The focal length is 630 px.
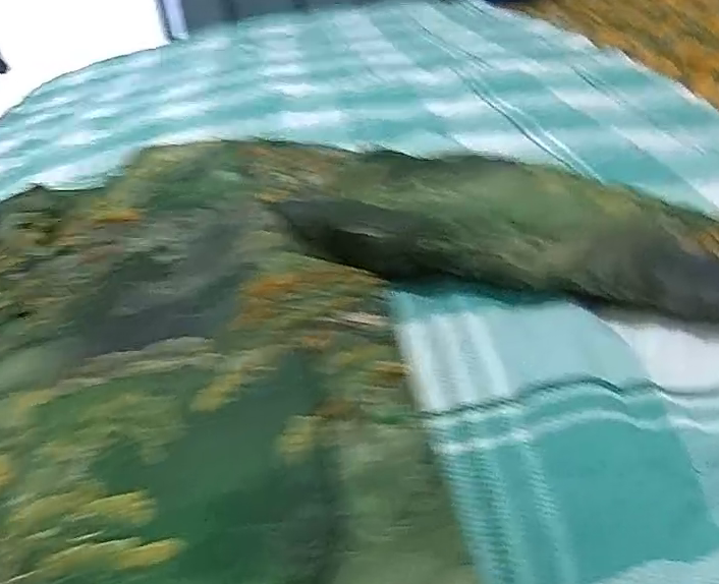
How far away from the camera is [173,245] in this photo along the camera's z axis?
1.403ft

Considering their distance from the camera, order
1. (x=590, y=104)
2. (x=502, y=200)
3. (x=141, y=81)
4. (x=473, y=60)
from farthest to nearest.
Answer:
(x=141, y=81) → (x=473, y=60) → (x=590, y=104) → (x=502, y=200)

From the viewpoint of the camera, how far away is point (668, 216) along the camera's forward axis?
15.15 inches

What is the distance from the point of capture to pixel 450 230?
376mm

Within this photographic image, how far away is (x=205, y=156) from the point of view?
0.579 metres

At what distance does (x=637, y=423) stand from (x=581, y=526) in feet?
0.228

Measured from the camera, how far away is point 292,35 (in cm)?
141.9

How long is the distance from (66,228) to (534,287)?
40.7 cm

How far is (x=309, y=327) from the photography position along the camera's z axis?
31.3cm

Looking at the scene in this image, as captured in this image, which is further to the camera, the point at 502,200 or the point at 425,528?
the point at 502,200

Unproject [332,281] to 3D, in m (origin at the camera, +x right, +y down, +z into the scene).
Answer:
(-0.015, -0.006, 0.355)

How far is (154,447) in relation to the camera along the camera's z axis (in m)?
0.244

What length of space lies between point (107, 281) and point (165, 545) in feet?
0.824

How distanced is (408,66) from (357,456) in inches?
34.92

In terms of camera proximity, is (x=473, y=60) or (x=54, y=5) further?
(x=54, y=5)

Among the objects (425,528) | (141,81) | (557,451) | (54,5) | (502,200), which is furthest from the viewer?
(54,5)

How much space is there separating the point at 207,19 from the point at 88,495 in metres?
2.501

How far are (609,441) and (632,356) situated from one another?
69 millimetres

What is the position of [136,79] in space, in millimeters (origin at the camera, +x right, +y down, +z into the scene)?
(-469, -491, 1266)

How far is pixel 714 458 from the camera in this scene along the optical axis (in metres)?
0.241

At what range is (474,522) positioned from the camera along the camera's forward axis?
22.1cm

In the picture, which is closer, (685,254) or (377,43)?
(685,254)

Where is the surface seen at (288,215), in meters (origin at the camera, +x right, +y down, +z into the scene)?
(-0.047, -0.053, 0.420)
